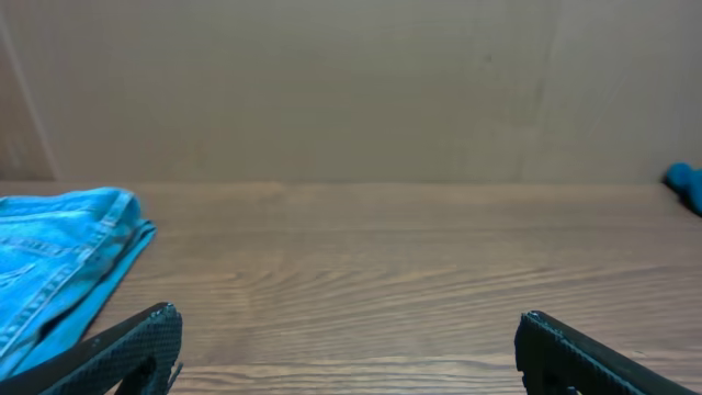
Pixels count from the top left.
Is the denim @ (77,235) left or right of the robot hand? Answer: left
Would the hand remain short of the denim @ (77,235) following a 17 inches forward move along its axis? True or false? Answer: false
